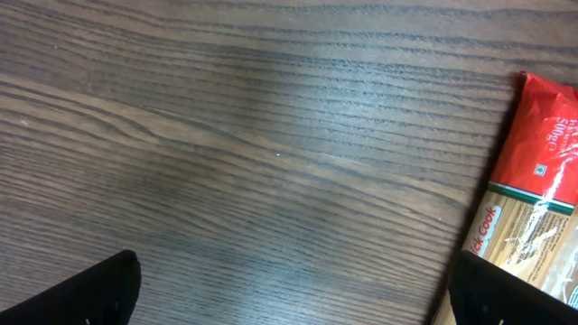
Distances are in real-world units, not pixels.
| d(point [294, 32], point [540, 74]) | 152mm |
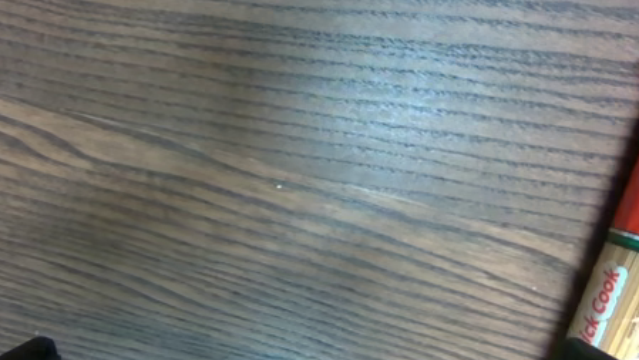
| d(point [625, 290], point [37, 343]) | 192mm |
